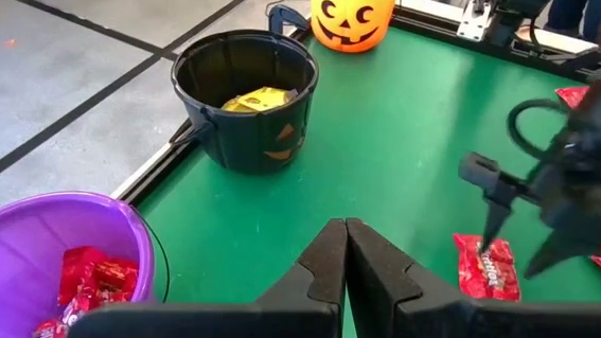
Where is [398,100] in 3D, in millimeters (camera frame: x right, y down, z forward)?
(172, -121, 600)

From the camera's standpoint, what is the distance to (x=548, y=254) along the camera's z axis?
338 mm

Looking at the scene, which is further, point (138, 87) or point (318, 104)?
point (138, 87)

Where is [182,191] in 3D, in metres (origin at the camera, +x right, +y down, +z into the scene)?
(-0.158, 0.030, 0.468)

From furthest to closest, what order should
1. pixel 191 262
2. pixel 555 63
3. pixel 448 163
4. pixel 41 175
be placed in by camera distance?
pixel 41 175 > pixel 555 63 > pixel 448 163 > pixel 191 262

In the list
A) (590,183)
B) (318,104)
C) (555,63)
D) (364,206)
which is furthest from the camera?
(555,63)

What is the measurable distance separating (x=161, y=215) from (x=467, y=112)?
20.19 inches

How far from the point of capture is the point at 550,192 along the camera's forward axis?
11.92 inches

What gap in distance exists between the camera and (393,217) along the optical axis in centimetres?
44.7

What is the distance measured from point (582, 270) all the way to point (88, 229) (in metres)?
0.553

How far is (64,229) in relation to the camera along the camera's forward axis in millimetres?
317

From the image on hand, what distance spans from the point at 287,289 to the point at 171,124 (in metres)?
1.838

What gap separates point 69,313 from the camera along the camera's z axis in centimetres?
30.8

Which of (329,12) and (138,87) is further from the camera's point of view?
(138,87)

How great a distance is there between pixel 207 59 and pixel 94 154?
4.668 feet

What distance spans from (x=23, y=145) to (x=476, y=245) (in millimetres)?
1963

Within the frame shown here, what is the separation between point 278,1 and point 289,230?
263.3 centimetres

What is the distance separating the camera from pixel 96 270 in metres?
0.339

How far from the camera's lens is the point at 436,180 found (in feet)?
1.598

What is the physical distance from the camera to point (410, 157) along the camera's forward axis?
0.515m

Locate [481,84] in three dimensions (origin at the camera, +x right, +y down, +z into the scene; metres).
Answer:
(0.344, -0.161, 0.635)

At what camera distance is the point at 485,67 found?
26.36 inches
